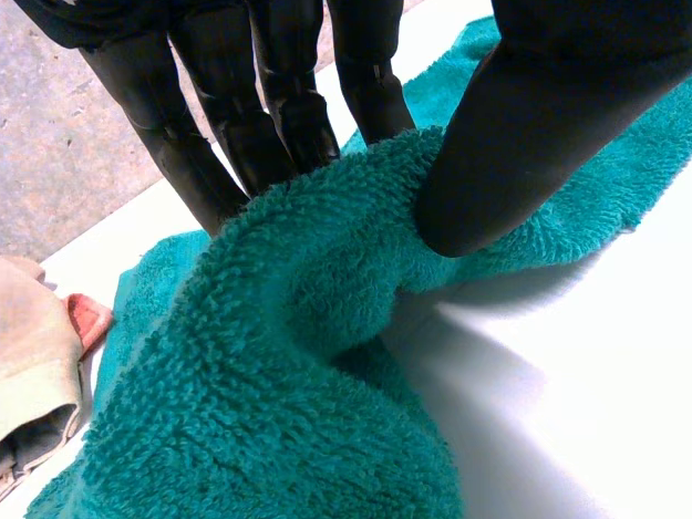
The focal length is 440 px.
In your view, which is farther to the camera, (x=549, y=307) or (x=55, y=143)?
(x=55, y=143)

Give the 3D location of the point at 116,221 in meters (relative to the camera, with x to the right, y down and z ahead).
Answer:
(-0.290, -0.048, 0.550)

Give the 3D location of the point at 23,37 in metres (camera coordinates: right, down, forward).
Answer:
(-0.364, -0.252, 0.493)

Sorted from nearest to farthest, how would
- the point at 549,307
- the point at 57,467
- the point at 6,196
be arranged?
1. the point at 549,307
2. the point at 57,467
3. the point at 6,196

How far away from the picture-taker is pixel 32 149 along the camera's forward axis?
53.2cm

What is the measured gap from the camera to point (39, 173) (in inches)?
21.34

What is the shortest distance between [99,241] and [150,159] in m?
0.14

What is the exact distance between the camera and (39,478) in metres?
0.21

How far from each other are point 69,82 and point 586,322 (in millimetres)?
612

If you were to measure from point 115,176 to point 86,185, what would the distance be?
0.04 m

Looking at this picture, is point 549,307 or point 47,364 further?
point 47,364

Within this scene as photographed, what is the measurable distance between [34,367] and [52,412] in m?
0.03

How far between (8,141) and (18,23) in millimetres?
131

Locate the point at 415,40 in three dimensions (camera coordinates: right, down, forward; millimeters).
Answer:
(95, -299, 590)

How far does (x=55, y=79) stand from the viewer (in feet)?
1.71

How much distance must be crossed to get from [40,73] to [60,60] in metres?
0.03

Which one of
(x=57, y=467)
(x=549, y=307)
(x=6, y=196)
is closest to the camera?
(x=549, y=307)

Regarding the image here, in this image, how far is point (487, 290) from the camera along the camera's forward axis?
165 mm

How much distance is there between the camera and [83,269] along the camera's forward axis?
46.3 centimetres

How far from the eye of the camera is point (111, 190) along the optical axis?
586 millimetres

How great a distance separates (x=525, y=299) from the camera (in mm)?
158

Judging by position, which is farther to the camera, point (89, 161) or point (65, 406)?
point (89, 161)

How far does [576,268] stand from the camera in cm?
15.9
